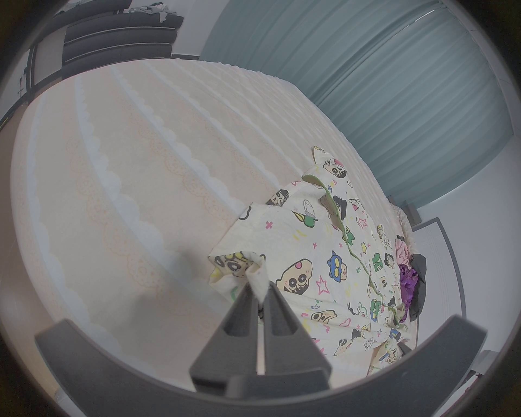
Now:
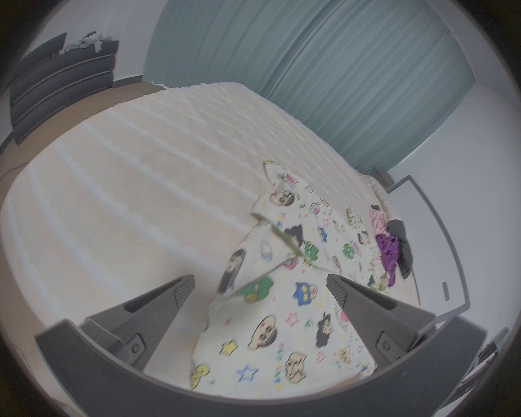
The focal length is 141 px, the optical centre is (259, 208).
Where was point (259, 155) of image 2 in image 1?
[306, 140]
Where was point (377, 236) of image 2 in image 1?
[399, 265]
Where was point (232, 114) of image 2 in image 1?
[284, 101]
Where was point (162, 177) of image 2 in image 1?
[209, 114]
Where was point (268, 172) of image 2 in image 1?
[315, 155]
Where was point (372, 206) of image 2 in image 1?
[398, 236]
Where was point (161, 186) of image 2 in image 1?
[205, 120]
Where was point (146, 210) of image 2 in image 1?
[182, 131]
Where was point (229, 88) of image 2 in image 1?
[283, 83]
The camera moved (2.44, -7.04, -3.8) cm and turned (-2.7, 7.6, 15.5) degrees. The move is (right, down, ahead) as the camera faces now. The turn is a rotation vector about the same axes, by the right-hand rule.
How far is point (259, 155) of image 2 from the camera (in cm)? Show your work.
In image 1: (306, 140)
Lens distortion: too large to triangulate
Depth ≈ 38.1 cm
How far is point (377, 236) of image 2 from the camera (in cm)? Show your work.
In image 1: (399, 265)
Lens distortion: too large to triangulate
Depth ≈ 55.8 cm
